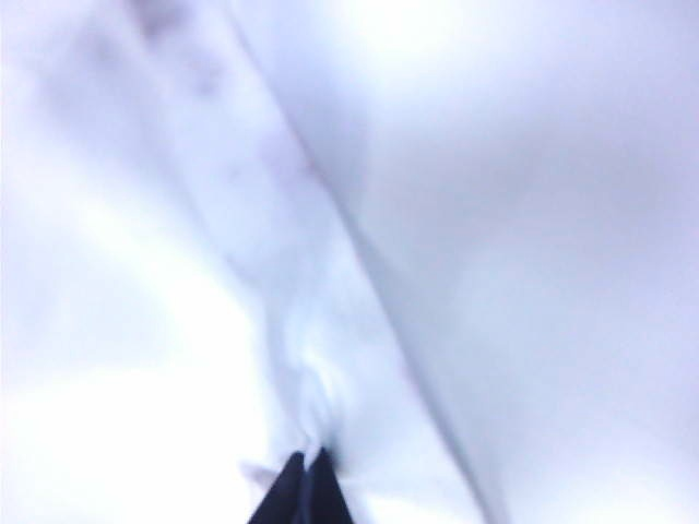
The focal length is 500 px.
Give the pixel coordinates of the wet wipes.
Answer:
(273, 273)

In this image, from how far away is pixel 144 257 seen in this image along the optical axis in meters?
0.120

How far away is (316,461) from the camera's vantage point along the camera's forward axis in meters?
0.094
